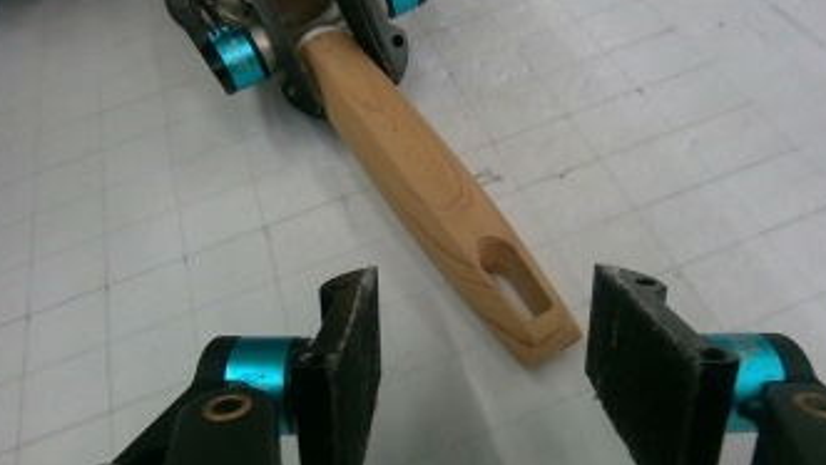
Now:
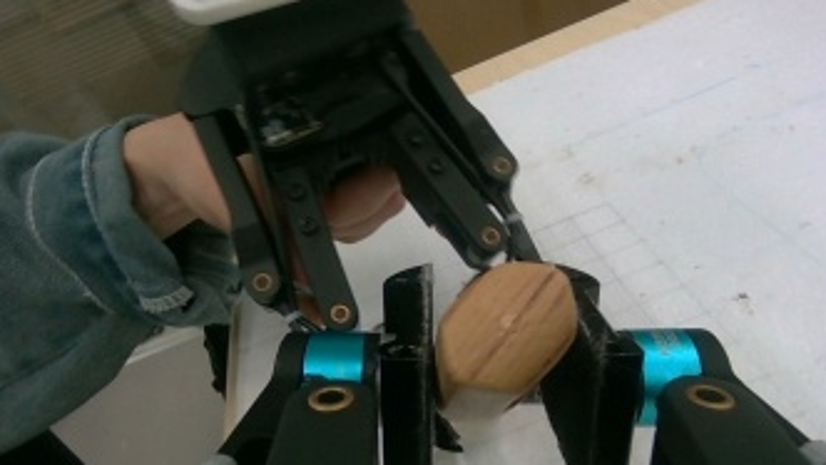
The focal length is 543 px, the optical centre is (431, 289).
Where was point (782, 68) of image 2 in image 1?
out of view
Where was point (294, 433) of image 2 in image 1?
on the gripper
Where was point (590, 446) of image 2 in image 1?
on the gripper
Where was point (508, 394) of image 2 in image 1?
moved
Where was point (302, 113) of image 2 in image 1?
out of view
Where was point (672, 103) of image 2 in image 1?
out of view
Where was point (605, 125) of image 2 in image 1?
out of view
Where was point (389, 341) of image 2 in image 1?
on the gripper
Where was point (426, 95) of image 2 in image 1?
moved
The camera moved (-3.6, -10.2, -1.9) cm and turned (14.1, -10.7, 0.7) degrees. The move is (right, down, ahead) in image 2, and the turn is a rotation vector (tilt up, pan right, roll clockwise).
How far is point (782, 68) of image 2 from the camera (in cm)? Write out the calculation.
In image 1: out of view, so can't triangulate
Depth ≈ 36.5 cm
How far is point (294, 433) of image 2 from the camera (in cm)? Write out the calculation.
In image 1: it moves with the camera, so can't triangulate
Depth ≈ 6.1 cm
